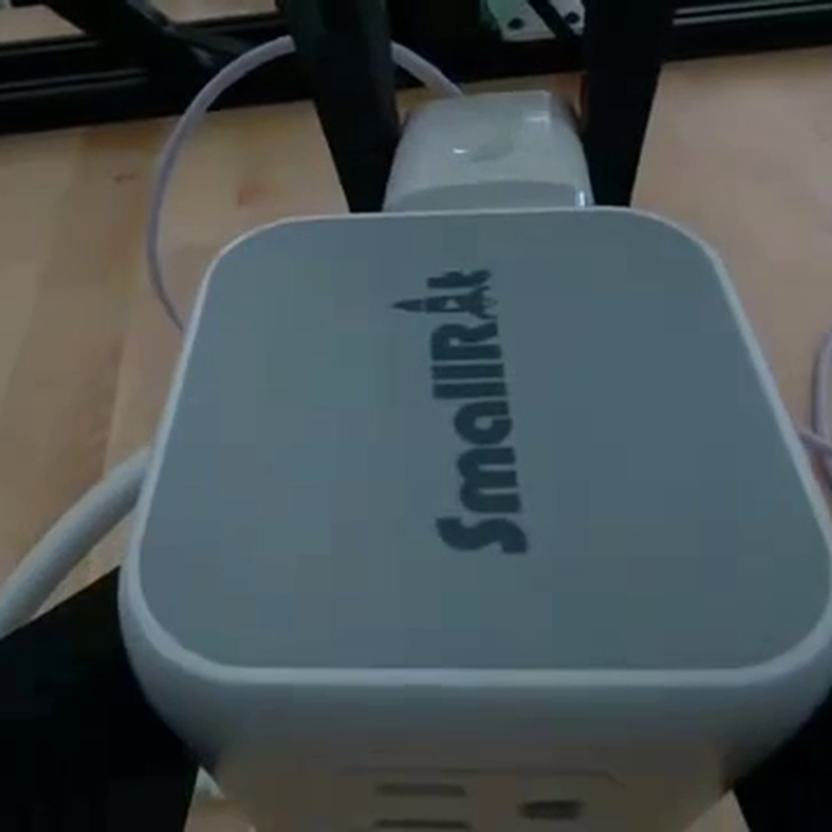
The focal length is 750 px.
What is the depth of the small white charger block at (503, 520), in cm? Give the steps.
True size: about 5.9 cm
Edges: (137, 520), (828, 520)
Size in the image = 828 - 137 = 691 px
Distance = focal length * true size / size in the image = 750 * 5.9 / 691 = 6.4 cm
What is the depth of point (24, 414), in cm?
27.2
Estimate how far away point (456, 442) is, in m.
0.068
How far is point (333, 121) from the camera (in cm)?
12.5
